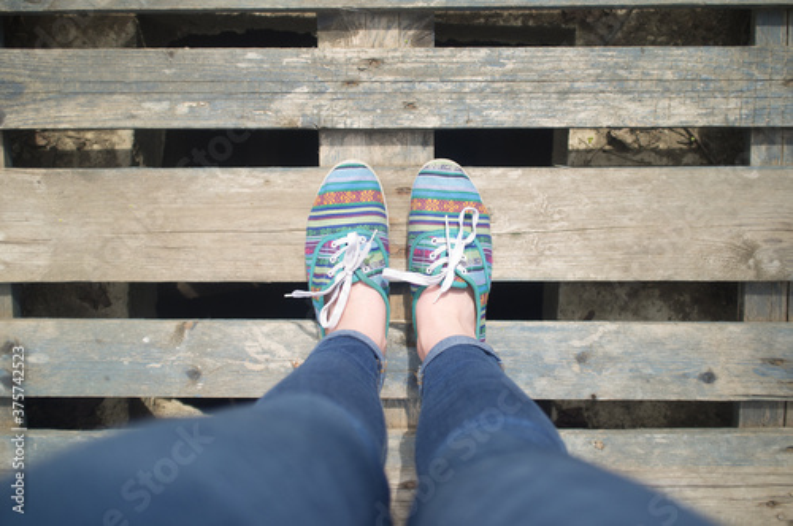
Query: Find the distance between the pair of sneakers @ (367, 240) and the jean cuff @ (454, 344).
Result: 16.3 cm
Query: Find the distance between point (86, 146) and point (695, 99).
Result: 73.9 cm
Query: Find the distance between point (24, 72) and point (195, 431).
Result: 47.6 cm
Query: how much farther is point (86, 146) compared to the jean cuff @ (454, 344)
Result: 16.5 cm
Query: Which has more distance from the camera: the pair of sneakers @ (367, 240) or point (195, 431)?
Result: the pair of sneakers @ (367, 240)
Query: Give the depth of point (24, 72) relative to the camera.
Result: 59.4 cm
